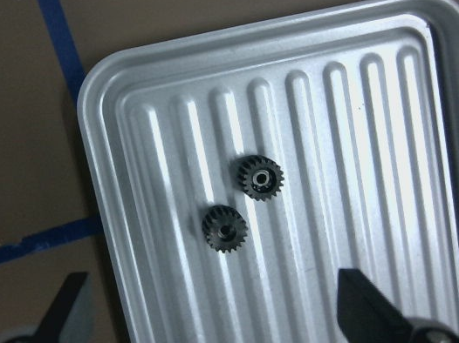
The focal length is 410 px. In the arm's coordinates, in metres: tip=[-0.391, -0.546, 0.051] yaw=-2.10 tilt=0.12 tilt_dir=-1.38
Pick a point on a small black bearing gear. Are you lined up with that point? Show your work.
Small black bearing gear: at (225, 229)
Spot straight below the gripper: (195, 241)
Gap right in the picture ≈ 0.014 m
Gap up in the picture ≈ 0.007 m
Picture right, in the arm's axes = (cos(yaw), sin(yaw)) = (cos(-2.10), sin(-2.10)) = (-0.505, -0.863)
Picture up, in the arm's axes = (-sin(yaw), cos(yaw)) = (0.863, -0.505)
Move = gap right × picture right + gap up × picture up = 0.014 × (-0.505, -0.863) + 0.007 × (0.863, -0.505) = (-0.001, -0.016) m
Goal = tip + move = (-0.391, -0.546) + (-0.001, -0.016) = (-0.392, -0.562) m
Length of the move = √((-0.001)² + (-0.016)²) = 0.016 m
Lined up (within 0.02 m)? 0.016 < 0.02, so yes
